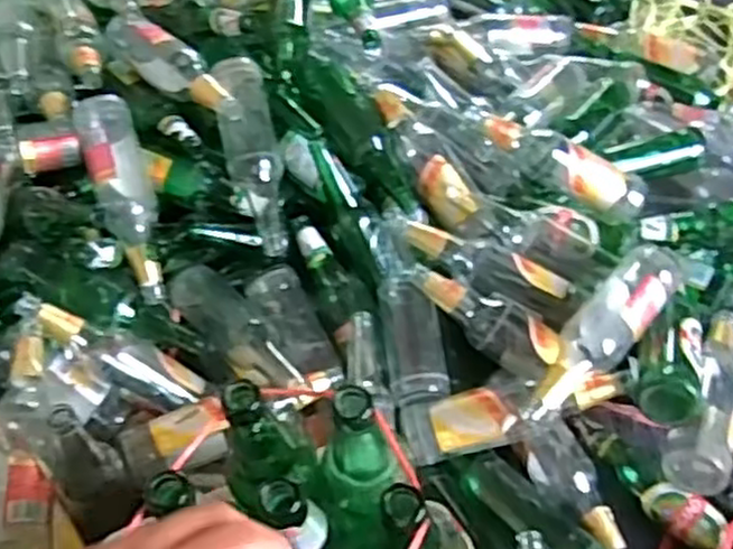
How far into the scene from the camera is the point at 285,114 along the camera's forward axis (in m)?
1.10

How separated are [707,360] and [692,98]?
537 millimetres

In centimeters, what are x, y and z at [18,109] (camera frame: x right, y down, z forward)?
(-46.2, -21.9, 107.2)

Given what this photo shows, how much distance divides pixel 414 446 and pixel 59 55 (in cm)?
67.9

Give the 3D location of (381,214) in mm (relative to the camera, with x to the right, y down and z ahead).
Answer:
(20, -78, 1053)

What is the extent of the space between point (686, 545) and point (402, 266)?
1.505 feet

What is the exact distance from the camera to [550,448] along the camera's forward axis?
3.118ft

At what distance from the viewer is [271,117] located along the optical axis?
1.09m

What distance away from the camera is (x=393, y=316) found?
3.252 feet

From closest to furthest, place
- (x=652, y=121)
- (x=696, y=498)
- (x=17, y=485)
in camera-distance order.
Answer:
(x=17, y=485) < (x=696, y=498) < (x=652, y=121)

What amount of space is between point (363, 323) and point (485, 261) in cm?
18.0

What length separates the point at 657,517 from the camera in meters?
0.89

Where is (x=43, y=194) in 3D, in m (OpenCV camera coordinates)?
(-0.408, -0.101, 1.020)

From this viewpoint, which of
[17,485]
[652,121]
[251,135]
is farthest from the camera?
[652,121]

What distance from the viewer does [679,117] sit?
1243 mm

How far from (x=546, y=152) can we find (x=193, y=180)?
1.501 feet

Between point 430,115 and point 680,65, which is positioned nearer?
point 430,115

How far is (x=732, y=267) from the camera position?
1.11 metres

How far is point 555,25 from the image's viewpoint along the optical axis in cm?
129.9

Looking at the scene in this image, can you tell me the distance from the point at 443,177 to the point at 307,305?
240 millimetres

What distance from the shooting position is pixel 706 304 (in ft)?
3.46

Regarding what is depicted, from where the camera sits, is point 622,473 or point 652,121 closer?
point 622,473

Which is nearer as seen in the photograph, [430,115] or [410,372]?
[410,372]
